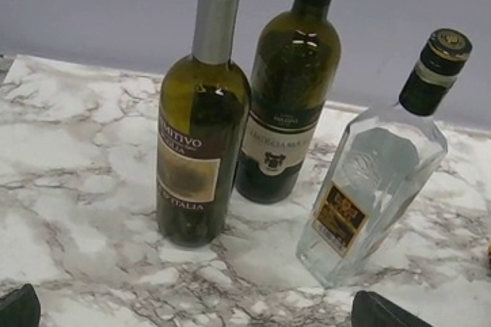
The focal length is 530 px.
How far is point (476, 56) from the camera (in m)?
0.64
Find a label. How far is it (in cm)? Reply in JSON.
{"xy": [339, 221], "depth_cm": 47.5}
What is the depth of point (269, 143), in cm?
52.0
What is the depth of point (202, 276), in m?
0.55
